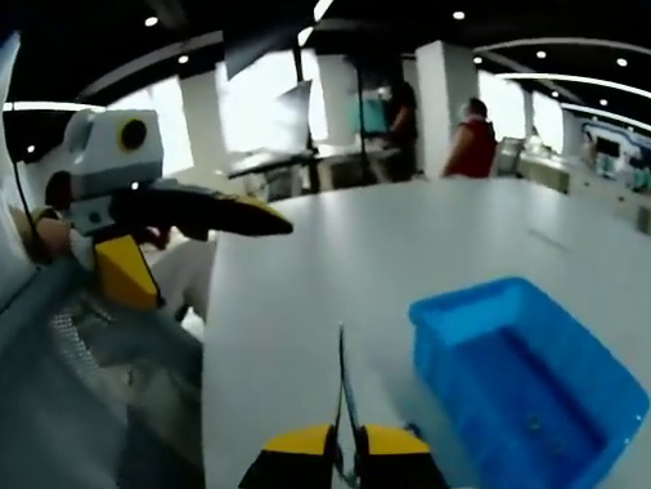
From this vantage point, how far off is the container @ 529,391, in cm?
14.1 centimeters
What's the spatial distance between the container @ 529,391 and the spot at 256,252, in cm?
41.1 centimeters
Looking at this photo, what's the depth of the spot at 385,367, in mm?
196 millimeters
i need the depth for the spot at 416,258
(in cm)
36.2 centimeters
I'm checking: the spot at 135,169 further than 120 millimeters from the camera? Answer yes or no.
Yes
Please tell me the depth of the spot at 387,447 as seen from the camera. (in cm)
7.0 centimeters
